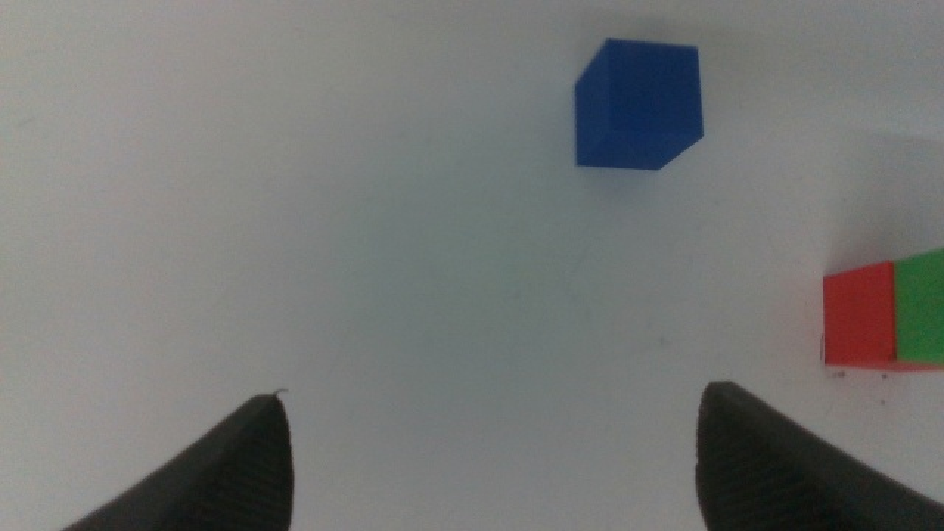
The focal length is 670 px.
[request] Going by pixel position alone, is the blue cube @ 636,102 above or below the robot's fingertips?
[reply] The blue cube @ 636,102 appears above the robot's fingertips in the photo.
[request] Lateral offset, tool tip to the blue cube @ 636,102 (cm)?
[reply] It's 7.9 centimeters to the right.
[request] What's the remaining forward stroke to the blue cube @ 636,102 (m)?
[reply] 0.242 meters forward.
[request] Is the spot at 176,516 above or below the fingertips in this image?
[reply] The spot at 176,516 appears below the fingertips in the image.
